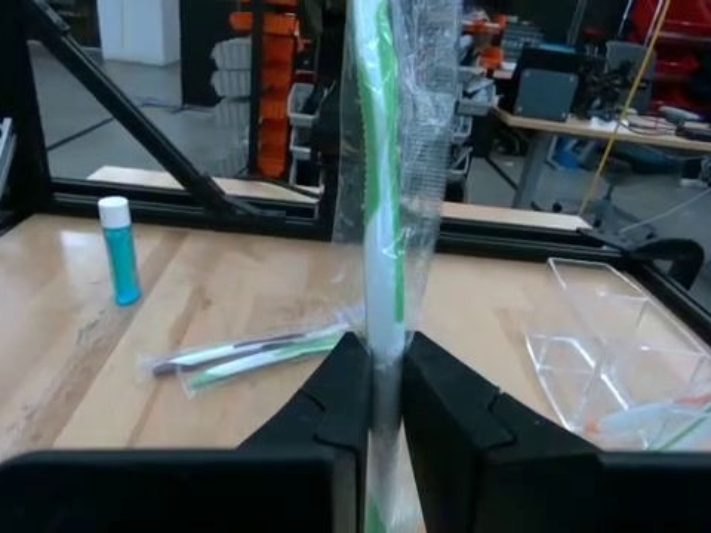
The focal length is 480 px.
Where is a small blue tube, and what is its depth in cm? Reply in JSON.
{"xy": [120, 247], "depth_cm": 39.6}
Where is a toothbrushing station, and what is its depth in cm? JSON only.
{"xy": [600, 356], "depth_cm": 42.3}
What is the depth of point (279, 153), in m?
2.60
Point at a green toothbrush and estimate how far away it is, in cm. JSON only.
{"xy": [376, 222], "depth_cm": 9.6}
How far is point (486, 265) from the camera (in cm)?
56.0
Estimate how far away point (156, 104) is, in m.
4.10
